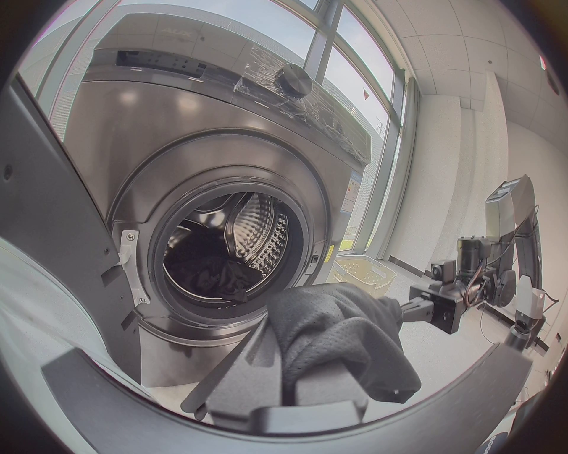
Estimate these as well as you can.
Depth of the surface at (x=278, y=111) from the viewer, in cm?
around 19.8 centimeters
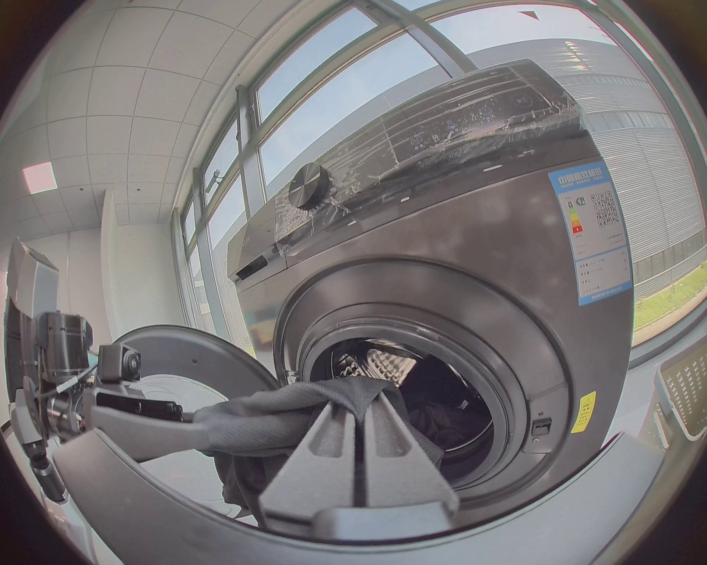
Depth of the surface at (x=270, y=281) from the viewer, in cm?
around 29.8 centimeters
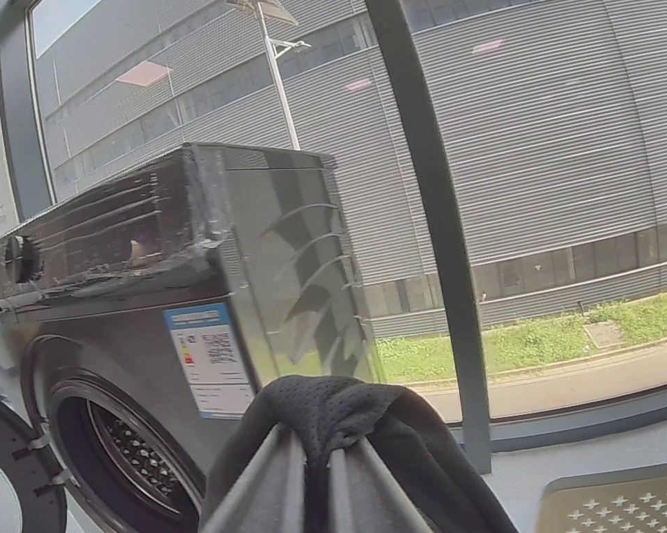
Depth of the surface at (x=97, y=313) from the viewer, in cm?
around 32.4 centimeters
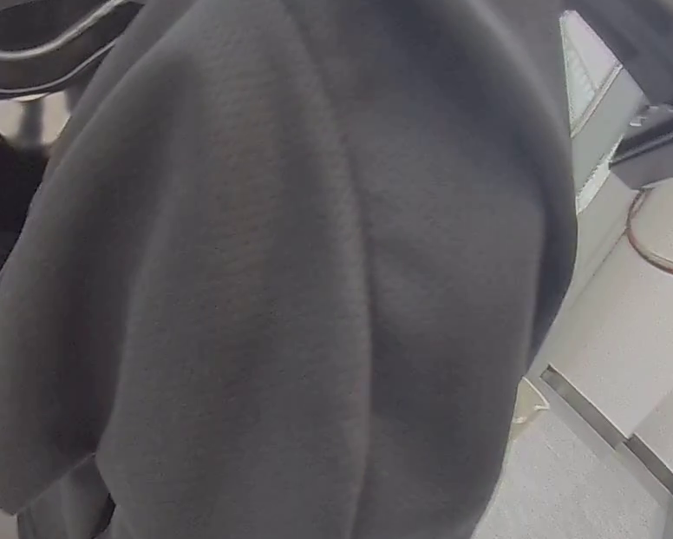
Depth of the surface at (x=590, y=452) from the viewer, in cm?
around 179.3 centimeters
